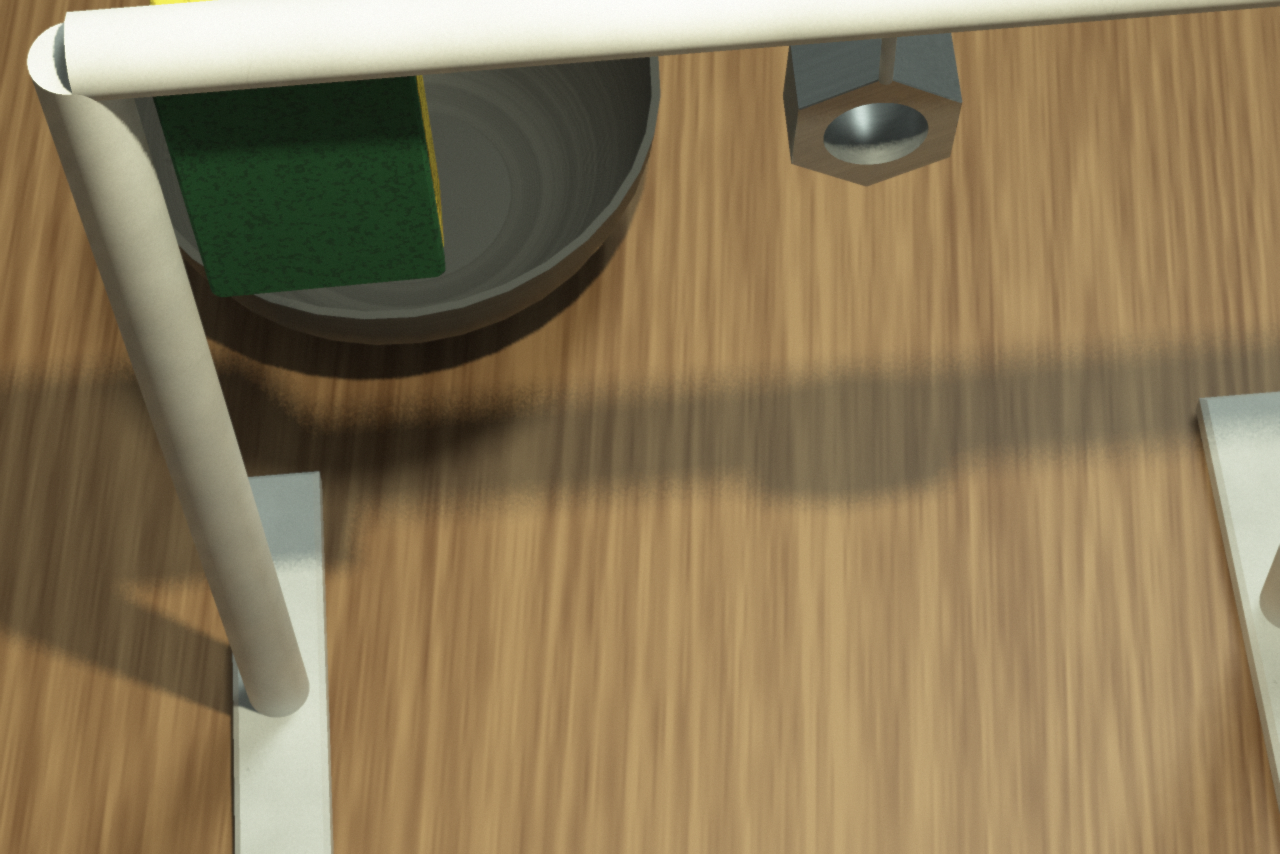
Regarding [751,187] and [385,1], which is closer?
[385,1]

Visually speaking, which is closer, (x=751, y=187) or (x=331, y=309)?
(x=331, y=309)

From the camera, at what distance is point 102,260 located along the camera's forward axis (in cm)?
66.8

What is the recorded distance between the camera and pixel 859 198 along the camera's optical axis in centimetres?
100.9

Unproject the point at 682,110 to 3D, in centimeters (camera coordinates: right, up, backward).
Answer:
(1.6, 11.6, -102.9)

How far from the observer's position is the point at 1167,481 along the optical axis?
0.950 metres

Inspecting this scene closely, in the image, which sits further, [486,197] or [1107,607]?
[486,197]

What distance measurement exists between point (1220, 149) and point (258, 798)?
0.416 meters

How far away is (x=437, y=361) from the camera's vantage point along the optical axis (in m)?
0.979

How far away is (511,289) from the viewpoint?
911mm

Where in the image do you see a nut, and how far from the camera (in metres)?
(870,112), 0.681 metres

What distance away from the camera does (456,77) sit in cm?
102.9

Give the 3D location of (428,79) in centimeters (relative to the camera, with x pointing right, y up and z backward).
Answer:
(-7.8, 12.8, -103.0)

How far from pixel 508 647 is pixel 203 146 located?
31.9 centimetres

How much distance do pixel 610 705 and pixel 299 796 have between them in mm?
105

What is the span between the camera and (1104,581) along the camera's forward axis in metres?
0.932

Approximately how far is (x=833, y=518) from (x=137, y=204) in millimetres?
357

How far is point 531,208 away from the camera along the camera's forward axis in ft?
3.288
